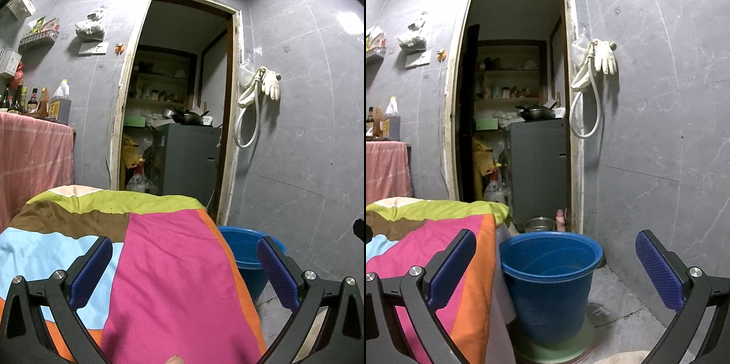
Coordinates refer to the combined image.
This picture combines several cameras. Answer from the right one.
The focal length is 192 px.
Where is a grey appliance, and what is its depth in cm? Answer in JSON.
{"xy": [539, 170], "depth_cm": 140.5}
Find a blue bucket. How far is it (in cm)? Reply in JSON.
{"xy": [550, 282], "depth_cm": 32.6}
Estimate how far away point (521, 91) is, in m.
2.152
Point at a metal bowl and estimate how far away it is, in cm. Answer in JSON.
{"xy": [537, 224], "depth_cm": 136.9}
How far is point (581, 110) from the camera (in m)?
1.029
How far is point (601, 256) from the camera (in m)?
0.407
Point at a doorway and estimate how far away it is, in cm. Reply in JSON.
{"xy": [511, 98], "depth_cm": 212.9}
